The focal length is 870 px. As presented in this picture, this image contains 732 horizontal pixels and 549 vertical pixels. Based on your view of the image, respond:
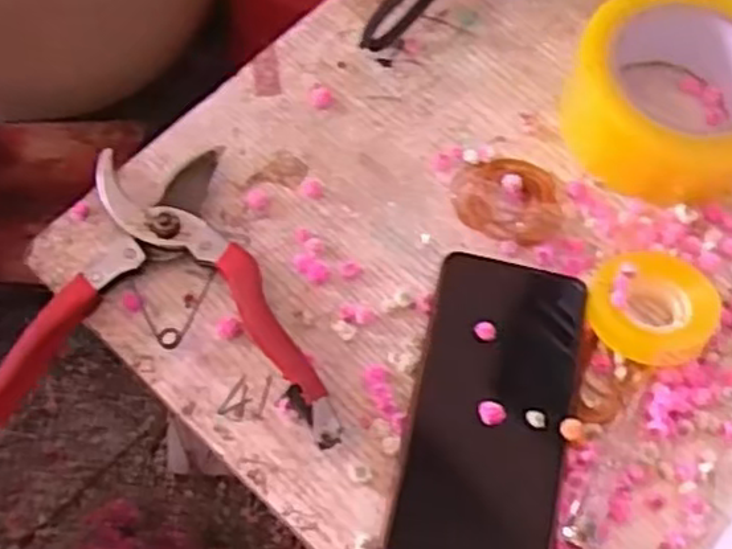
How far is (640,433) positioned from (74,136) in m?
0.79

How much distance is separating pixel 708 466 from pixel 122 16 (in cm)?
103.2

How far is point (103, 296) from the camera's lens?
44.2cm

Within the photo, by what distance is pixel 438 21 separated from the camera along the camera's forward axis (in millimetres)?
535

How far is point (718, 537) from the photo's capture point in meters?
0.41

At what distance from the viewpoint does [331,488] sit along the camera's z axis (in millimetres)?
412

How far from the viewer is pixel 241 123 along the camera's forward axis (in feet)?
1.63

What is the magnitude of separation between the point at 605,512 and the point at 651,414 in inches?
2.12

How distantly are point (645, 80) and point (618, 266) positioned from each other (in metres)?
0.15

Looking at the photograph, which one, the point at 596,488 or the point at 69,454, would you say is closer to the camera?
the point at 596,488

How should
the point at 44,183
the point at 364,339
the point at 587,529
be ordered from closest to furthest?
the point at 587,529, the point at 364,339, the point at 44,183

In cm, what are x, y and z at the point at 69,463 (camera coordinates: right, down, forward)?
(-35.4, 22.6, 101.4)

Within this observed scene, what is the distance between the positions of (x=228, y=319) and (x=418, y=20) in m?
0.23

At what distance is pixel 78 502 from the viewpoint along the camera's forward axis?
3.250ft

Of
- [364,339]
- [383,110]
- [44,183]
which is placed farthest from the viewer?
[44,183]

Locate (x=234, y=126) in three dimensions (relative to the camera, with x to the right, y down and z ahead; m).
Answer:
(-0.076, -0.086, 0.497)

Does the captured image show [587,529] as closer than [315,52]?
Yes

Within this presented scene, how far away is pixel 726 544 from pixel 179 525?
69.5cm

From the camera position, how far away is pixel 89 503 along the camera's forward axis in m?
0.99

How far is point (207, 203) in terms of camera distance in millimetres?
470

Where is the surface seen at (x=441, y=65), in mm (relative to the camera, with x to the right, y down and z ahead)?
(45, -125, 521)

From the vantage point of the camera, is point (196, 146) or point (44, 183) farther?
point (44, 183)

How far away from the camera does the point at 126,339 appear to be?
0.43m
